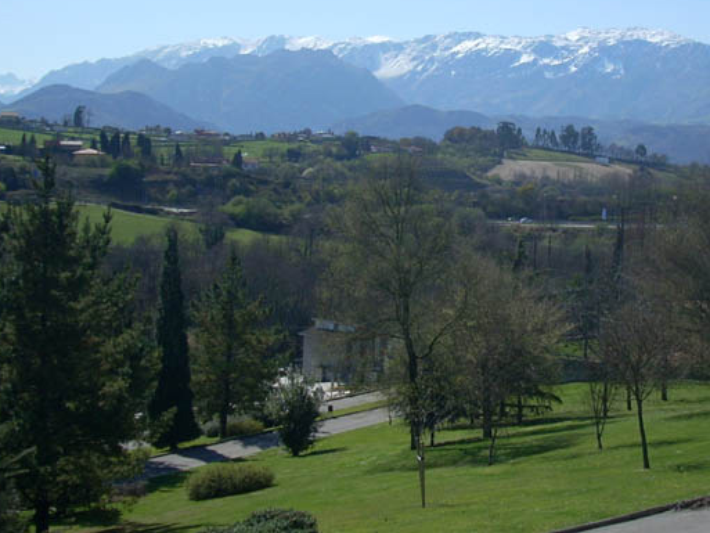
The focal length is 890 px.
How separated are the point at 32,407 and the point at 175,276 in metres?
26.4

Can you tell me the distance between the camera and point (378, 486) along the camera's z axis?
97.1 ft

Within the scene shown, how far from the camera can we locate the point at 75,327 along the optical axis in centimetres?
2747

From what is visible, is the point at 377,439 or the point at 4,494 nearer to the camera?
the point at 4,494

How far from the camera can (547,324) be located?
40.4m

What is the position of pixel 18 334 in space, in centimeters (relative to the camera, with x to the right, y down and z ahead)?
(-927, 181, 2703)

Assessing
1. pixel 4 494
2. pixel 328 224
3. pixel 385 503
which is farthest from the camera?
pixel 328 224

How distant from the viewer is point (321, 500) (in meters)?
28.3

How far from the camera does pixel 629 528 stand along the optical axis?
56.5 feet

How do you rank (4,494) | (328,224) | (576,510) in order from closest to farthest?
1. (4,494)
2. (576,510)
3. (328,224)

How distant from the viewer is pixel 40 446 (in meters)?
26.7

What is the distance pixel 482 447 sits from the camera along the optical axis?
36.7 meters

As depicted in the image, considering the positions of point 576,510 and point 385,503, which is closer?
point 576,510

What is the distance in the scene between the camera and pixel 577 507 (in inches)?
764

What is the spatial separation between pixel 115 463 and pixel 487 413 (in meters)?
14.0

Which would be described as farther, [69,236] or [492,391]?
[492,391]

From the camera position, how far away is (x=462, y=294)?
1516 inches

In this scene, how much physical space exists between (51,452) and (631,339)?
1658 centimetres

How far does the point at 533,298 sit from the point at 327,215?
1076 cm

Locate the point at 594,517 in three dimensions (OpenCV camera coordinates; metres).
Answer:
(4.87, 5.06, 18.18)

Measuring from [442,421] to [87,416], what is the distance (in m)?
19.4

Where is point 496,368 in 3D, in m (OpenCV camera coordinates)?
(5.66, 4.06, 35.67)

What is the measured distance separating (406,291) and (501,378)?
5940 mm
